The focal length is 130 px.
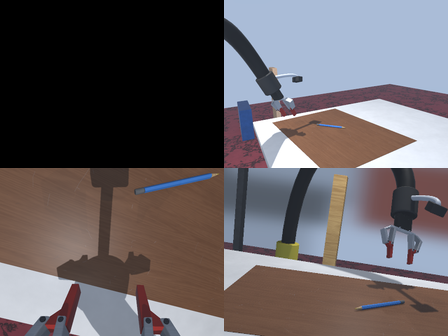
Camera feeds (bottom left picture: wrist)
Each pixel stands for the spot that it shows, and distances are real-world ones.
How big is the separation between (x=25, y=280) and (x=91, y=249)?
0.354 ft

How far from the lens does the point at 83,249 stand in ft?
0.683

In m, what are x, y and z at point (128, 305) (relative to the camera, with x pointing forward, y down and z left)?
(0.244, 0.099, -0.030)

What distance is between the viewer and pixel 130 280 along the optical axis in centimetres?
23.3

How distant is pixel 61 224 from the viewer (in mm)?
195

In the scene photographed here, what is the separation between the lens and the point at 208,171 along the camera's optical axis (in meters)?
0.212

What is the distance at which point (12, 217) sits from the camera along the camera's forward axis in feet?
0.603

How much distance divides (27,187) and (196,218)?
0.260 m

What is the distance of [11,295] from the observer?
20.7cm

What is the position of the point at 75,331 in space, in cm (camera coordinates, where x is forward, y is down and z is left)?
(23.8, 14.1, 6.5)

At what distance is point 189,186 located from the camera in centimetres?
21.2

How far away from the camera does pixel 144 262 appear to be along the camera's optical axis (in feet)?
0.752

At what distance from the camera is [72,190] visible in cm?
18.8

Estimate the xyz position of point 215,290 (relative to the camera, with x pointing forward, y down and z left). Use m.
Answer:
(0.270, 0.081, -0.216)

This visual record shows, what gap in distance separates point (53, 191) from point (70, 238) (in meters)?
0.066
